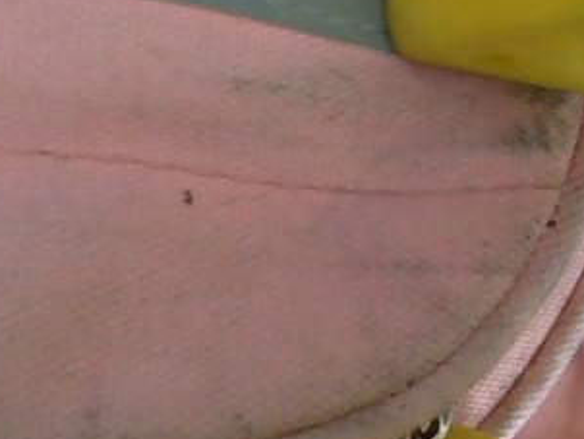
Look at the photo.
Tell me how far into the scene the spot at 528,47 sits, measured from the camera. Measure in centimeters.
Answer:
6.1 centimeters
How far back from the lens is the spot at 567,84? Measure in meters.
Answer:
0.070 meters
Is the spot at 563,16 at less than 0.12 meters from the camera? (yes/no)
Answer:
Yes
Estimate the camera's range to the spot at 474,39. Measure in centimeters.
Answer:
6.6 centimeters
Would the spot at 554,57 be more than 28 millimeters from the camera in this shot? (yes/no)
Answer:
Yes
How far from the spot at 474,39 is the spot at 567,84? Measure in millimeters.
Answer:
12 millimeters
